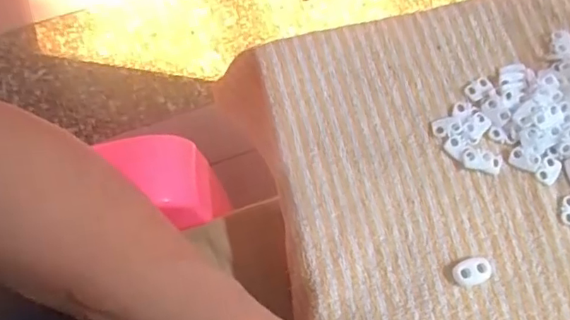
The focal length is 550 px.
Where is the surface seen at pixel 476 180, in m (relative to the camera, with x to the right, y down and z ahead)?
(0.120, 0.013, 0.338)

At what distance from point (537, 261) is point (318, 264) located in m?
0.132

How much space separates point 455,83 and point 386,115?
54mm

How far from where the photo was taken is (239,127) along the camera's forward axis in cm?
87.6

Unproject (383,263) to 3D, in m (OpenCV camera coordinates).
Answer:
(0.058, 0.061, 0.323)

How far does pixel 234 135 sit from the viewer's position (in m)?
0.878

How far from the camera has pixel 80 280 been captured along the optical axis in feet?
0.871

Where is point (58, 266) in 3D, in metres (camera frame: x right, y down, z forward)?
(-0.109, 0.052, 0.271)

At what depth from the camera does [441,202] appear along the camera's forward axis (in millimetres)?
335

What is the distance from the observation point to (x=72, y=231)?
0.275 m

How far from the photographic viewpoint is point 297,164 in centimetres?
34.1

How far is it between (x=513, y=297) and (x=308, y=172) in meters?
0.142

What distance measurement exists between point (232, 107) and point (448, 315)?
0.621m

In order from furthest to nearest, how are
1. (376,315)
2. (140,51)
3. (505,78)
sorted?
1. (140,51)
2. (505,78)
3. (376,315)

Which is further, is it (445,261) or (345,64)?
(345,64)

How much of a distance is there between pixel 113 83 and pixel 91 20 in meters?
0.116

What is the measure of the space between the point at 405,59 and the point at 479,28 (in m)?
0.058

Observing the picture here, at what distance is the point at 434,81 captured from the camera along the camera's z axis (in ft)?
1.187

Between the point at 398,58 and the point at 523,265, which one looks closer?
the point at 523,265

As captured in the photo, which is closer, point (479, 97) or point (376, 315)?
point (376, 315)

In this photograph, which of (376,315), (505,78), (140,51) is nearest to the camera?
(376,315)

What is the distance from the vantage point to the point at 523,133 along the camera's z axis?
1.113 ft

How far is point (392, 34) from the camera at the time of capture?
374mm
